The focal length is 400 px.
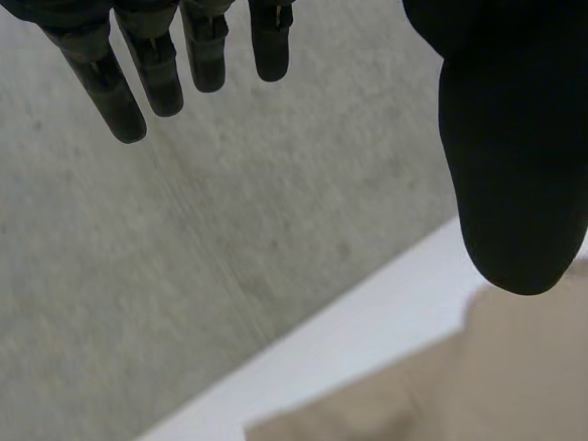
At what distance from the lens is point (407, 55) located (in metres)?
0.820

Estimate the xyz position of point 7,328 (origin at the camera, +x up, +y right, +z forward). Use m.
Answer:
(-0.155, -0.411, 0.547)

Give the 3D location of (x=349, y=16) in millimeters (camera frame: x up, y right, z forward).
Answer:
(396, 108, 776)

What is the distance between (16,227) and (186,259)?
9.76 inches

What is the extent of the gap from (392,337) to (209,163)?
39.7 centimetres

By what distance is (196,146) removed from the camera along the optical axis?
65.9cm

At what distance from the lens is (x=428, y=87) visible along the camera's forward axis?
0.835 m

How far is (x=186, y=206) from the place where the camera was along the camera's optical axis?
647 millimetres

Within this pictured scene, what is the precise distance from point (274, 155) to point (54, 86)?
1.173 ft

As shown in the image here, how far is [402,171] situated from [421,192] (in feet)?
0.202

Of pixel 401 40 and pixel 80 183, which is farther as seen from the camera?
pixel 401 40

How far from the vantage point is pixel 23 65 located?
1.881 feet

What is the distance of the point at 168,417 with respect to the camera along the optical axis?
0.612 m

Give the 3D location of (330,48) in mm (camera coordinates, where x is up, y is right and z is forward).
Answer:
(326, 69, 758)

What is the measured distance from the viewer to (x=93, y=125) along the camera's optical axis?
0.603 metres

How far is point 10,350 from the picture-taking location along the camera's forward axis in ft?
1.793

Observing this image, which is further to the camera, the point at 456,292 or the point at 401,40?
the point at 401,40

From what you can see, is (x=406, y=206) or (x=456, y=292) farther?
(x=406, y=206)

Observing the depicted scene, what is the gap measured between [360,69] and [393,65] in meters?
0.077

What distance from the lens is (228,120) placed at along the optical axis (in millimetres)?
680

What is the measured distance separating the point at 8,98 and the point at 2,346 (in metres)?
0.359
